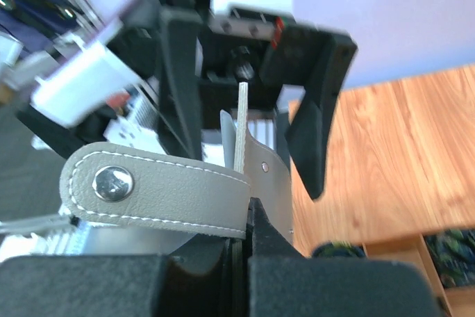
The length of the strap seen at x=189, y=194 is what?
around 2.2 in
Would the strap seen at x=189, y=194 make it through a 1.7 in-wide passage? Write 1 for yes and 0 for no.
1
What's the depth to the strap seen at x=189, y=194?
3.4 in, roughly.
